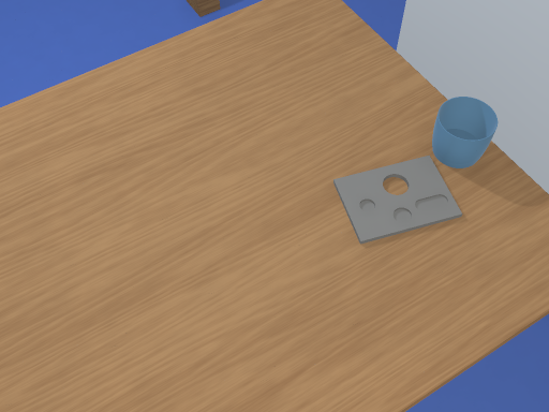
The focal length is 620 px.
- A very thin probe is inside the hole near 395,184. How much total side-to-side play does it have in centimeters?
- 4.3 cm
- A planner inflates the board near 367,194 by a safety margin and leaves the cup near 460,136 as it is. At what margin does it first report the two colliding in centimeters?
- 1.1 cm
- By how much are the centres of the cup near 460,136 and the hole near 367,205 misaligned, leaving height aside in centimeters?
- 20.4 cm
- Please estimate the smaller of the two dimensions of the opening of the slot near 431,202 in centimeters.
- 2.4 cm
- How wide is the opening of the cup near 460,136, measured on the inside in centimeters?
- 9.3 cm
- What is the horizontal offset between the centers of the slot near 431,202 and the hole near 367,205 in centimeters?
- 10.4 cm
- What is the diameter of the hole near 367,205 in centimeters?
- 2.5 cm
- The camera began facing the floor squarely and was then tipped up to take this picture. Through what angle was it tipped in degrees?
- 34 degrees
